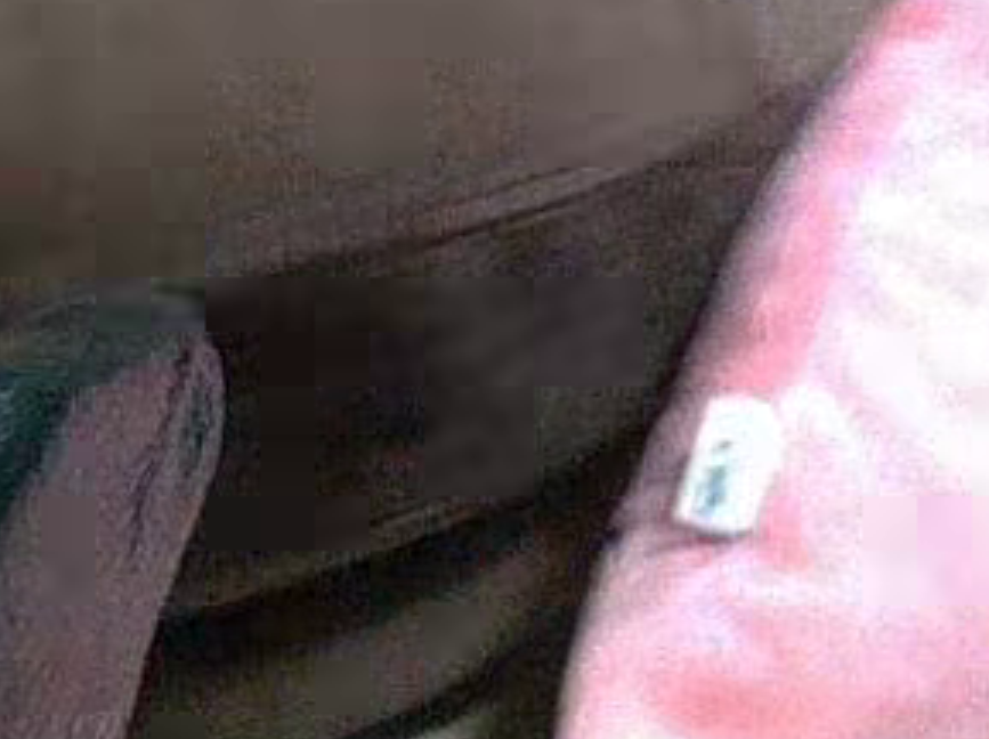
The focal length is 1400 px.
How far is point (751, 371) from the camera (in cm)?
35.4
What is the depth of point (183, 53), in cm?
32.0
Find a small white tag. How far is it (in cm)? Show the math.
Location: (730, 463)
Edges: (704, 535), (756, 401)
Apparent size = √((756 − 704)² + (535 − 401)²) = 144 px
Actual size ≈ 3.5 cm
Distance = focal length × actual size / apparent size = 1400 × 3.5 / 144 = 34.0 cm
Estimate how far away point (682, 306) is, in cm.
41.3
